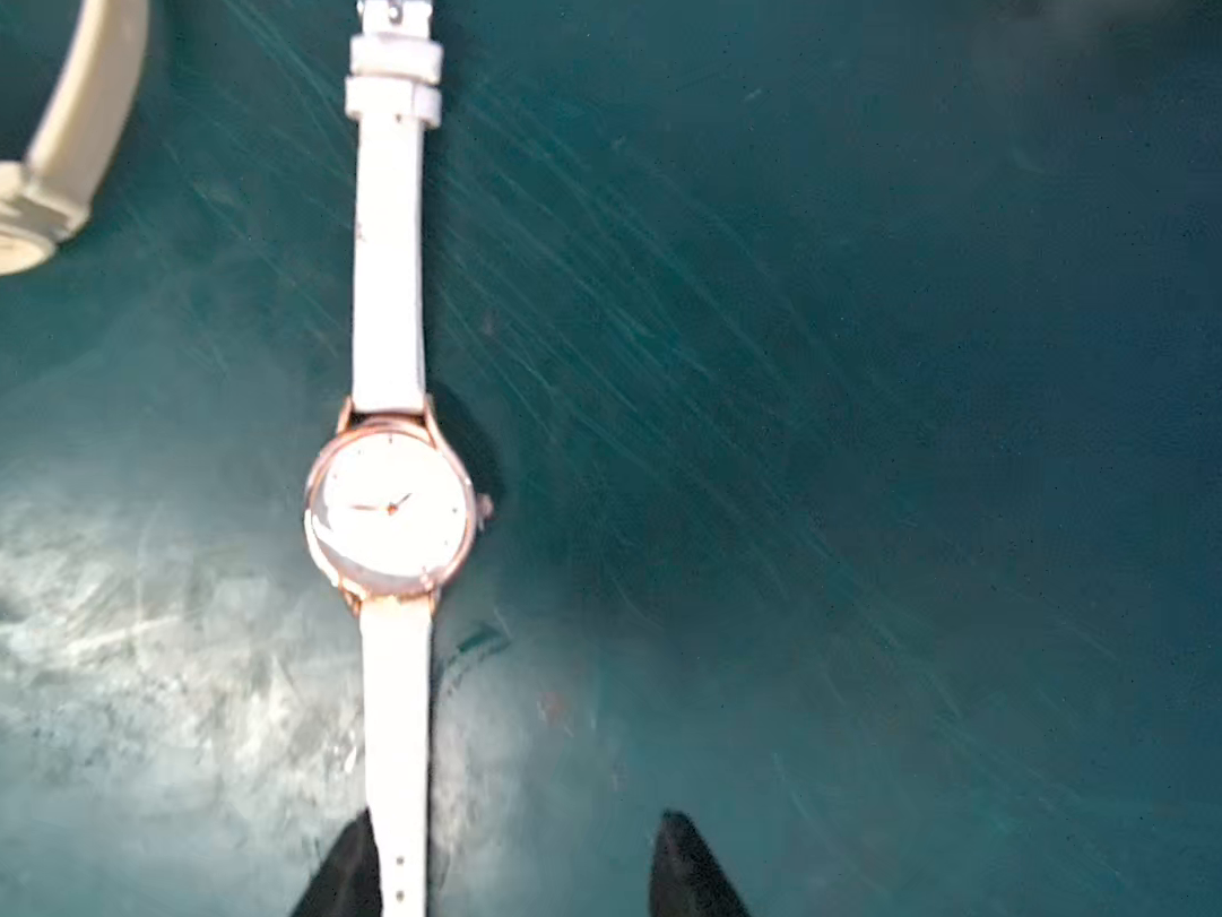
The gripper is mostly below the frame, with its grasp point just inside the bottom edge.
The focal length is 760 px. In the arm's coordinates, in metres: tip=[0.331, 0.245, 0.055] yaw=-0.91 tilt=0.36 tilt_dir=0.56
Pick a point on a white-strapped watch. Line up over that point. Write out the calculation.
White-strapped watch: at (395, 276)
Where the gripper would land: (494, 701)
Offset right in the picture ≈ -0.018 m
Offset up in the picture ≈ 0.073 m
Picture right, in the arm's axes = (cos(yaw), sin(yaw)) = (cos(-0.91), sin(-0.91)) = (0.614, -0.790)
Picture up, in the arm's axes = (-sin(yaw), cos(yaw)) = (0.790, 0.614)
Move = offset right · picture right + offset up · picture up = -0.018 · (0.614, -0.790) + 0.073 · (0.790, 0.614) = (0.047, 0.059) m
Target = tip + move = (0.331, 0.245) + (0.047, 0.059) = (0.378, 0.304) m
Length of the move = √(0.047² + 0.059²) = 0.075 m
Lined up to begin with (within 0.02 m)? 0.075 ≥ 0.02, so no
